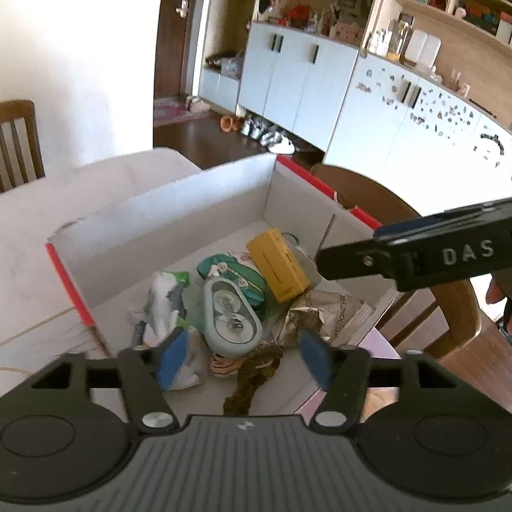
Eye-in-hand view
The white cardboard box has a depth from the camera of 11.7 in.
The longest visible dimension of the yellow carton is 2.8 in.
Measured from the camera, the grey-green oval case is 10.2 in away.
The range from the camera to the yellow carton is 11.6 in.
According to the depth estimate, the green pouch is 11.7 in from the camera.
